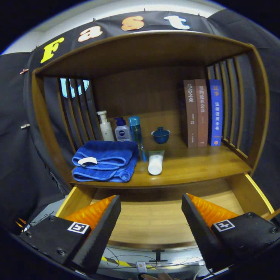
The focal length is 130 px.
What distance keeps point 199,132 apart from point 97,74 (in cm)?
48.4

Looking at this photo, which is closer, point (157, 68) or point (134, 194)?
point (134, 194)

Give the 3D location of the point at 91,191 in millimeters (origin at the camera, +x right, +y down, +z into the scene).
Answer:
(-183, 211, 407)

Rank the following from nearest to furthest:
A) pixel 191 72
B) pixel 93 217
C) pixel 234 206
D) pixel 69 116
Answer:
pixel 93 217, pixel 234 206, pixel 69 116, pixel 191 72

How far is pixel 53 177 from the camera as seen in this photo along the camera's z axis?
107.6 cm

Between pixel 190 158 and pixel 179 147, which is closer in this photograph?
pixel 190 158

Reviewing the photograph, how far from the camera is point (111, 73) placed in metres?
0.482

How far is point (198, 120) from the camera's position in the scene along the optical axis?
1.270ft

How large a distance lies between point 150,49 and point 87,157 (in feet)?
1.253

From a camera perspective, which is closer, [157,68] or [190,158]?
[190,158]

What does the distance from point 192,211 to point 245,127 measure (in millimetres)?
973

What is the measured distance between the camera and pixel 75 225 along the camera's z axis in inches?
2.45

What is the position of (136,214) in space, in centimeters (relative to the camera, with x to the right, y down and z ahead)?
(-1.5, 25.7, 32.4)

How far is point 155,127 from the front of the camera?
59.1cm

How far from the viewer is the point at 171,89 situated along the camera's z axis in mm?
506

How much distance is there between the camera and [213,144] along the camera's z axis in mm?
412

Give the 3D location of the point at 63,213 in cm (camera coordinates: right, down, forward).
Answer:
(-21.5, 22.1, 24.0)

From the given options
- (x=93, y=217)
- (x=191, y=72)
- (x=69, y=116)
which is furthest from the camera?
(x=191, y=72)

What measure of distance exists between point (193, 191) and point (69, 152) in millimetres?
1092

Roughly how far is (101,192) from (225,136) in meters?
0.534

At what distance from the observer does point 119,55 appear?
0.905ft

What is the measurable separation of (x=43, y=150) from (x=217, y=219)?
4.443ft

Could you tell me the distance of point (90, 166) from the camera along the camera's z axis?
1.064 ft
